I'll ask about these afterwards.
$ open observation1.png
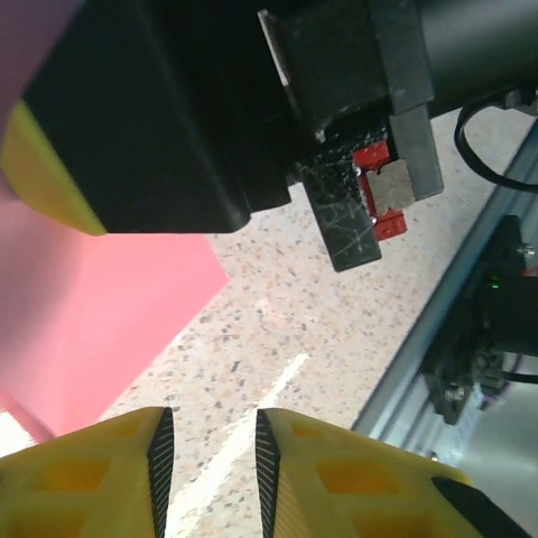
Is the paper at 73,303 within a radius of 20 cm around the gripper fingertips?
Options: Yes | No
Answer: Yes
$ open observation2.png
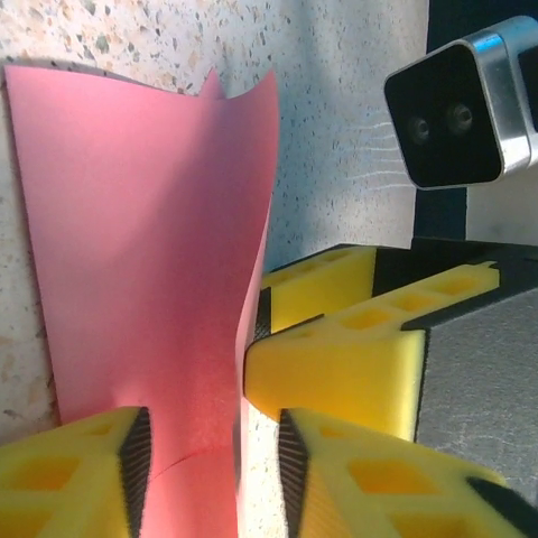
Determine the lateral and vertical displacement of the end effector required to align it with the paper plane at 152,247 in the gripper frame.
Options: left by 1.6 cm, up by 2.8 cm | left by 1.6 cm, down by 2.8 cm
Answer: left by 1.6 cm, up by 2.8 cm
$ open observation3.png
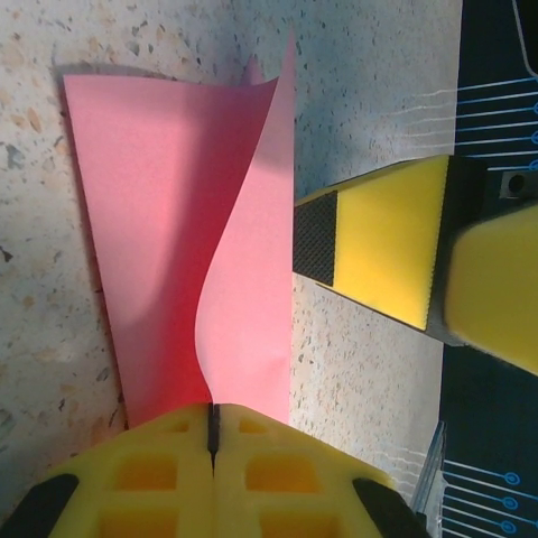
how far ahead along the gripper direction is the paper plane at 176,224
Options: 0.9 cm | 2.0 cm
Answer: 2.0 cm
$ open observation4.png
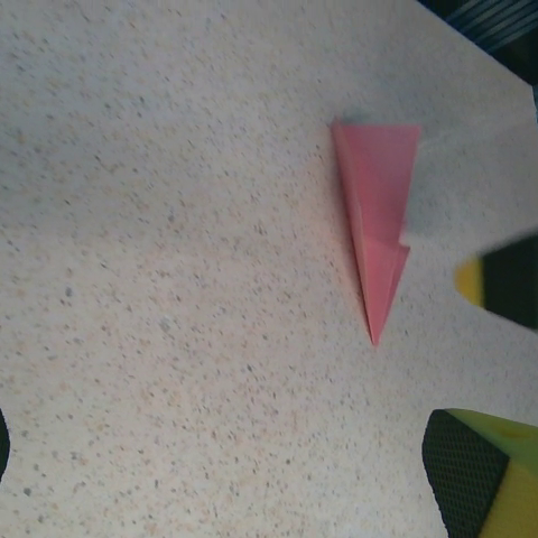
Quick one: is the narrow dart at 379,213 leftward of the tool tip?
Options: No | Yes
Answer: No
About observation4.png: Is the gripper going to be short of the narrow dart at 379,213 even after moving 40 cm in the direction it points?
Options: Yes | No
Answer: No
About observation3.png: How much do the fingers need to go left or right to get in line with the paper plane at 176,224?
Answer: left by 0.8 cm
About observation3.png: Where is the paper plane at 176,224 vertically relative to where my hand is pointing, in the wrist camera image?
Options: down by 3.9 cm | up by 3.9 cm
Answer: up by 3.9 cm
